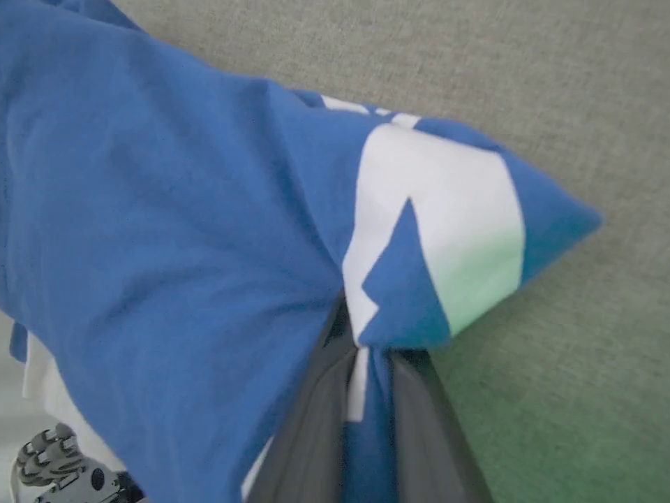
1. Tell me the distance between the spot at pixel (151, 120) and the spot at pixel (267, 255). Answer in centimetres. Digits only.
6.2
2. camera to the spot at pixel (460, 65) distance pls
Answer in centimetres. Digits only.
10.4
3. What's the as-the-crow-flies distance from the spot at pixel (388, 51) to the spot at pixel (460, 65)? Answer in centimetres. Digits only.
2.6
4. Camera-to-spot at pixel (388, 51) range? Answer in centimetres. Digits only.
11.6
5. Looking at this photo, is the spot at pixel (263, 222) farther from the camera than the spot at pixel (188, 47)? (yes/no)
no
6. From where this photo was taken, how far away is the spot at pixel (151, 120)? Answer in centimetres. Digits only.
11.8
